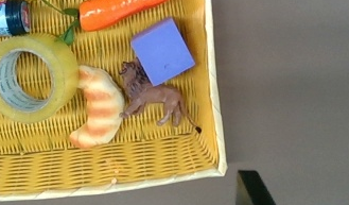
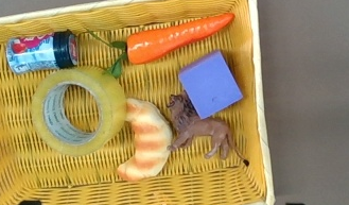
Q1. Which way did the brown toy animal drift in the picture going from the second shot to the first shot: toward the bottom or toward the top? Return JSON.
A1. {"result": "toward the top"}

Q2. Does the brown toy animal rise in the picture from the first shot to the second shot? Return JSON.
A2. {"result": "no"}

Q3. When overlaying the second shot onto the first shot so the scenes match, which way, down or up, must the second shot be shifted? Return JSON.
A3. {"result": "up"}

